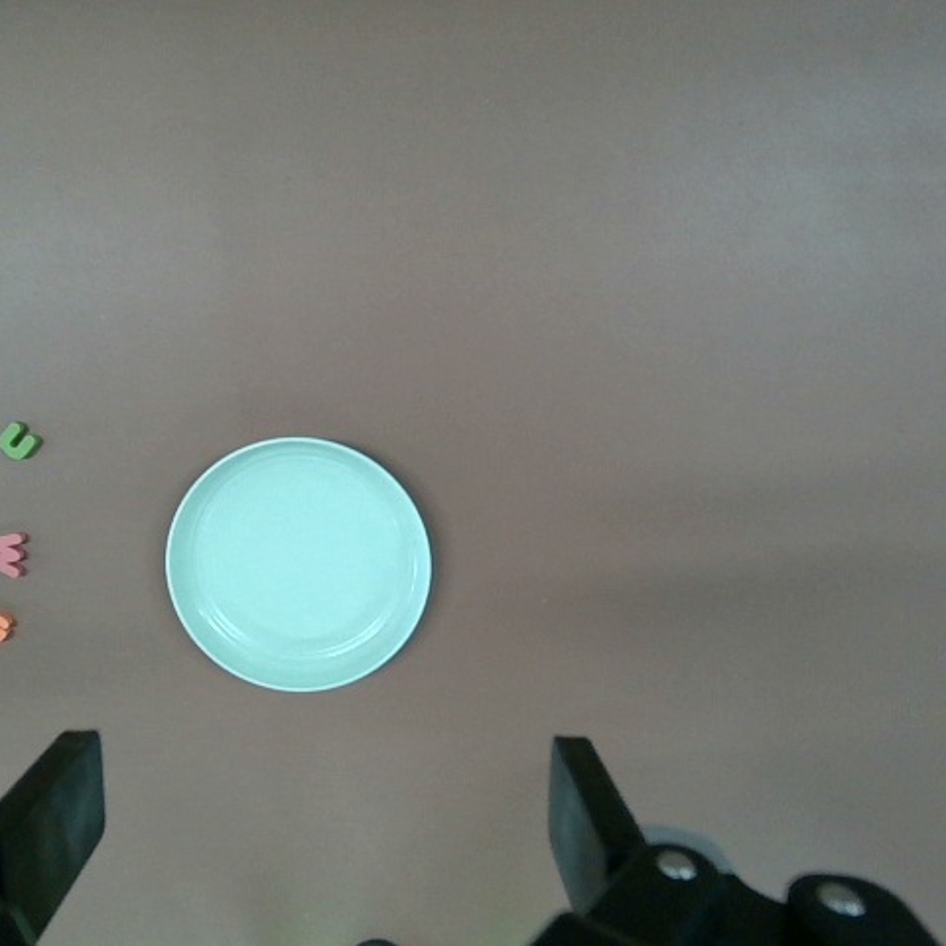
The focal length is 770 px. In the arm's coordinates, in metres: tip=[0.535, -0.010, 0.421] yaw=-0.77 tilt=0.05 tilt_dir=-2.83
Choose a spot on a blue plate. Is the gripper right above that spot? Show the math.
Blue plate: at (296, 560)
Going straight down, the gripper lands at: (374, 471)
Error right in the picture ≈ -0.062 m
Error up in the picture ≈ -0.071 m
Picture right, in the arm's axes = (cos(yaw), sin(yaw)) = (cos(-0.77), sin(-0.77)) = (0.718, -0.696)
Picture up, in the arm's axes = (-sin(yaw), cos(yaw)) = (0.696, 0.718)
Move = error right × picture right + error up × picture up = -0.062 × (0.718, -0.696) + (-0.071) × (0.696, 0.718) = (-0.094, -0.008) m
Target = tip + move = (0.535, -0.010) + (-0.094, -0.008) = (0.441, -0.018) m
Distance to move = √((-0.094)² + (-0.008)²) = 0.094 m
Lined up (within 0.02 m)? 0.094 ≥ 0.02, so no
